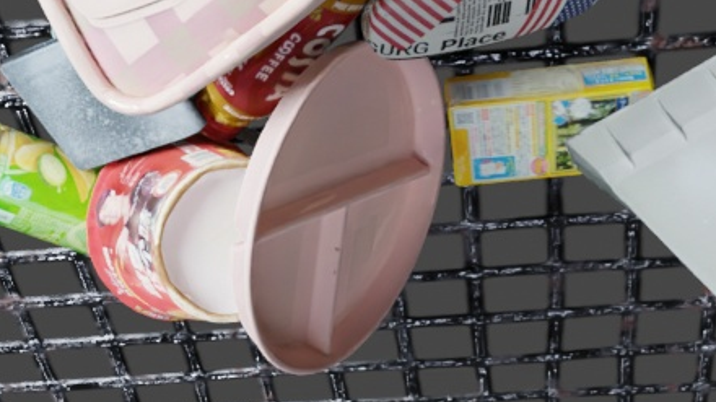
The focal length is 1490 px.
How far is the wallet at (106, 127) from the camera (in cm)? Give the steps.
Opposite edges: (2, 62), (184, 141)
True size across the view ≈ 13.2 cm
Apparent size = √((184 - 2)² + (141 - 62)²) = 198 px
Depth = focal length × true size / apparent size = 1490 × 13.2 / 198 = 99.3 cm
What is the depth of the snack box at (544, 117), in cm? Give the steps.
Opposite edges: (447, 111), (652, 90)
True size across the view ≈ 14.3 cm
Apparent size = √((652 - 447)² + (111 - 90)²) = 206 px
Depth = focal length × true size / apparent size = 1490 × 14.3 / 206 = 103.4 cm
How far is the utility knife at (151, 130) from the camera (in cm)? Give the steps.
Opposite edges: (58, 83), (286, 88)
True size across the view ≈ 15.8 cm
Apparent size = √((286 - 58)² + (88 - 83)²) = 228 px
Depth = focal length × true size / apparent size = 1490 × 15.8 / 228 = 103.3 cm
